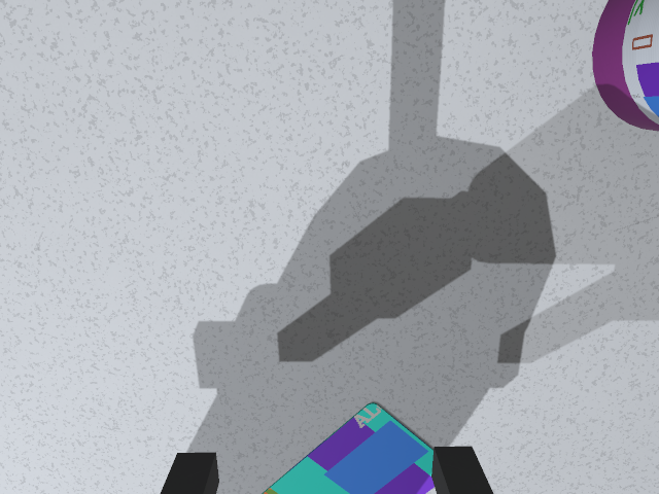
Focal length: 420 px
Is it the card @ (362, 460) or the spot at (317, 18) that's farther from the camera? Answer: Looks like the card @ (362, 460).
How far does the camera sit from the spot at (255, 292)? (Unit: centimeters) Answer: About 16 cm.
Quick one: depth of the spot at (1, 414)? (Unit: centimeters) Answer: Approximately 18 cm.
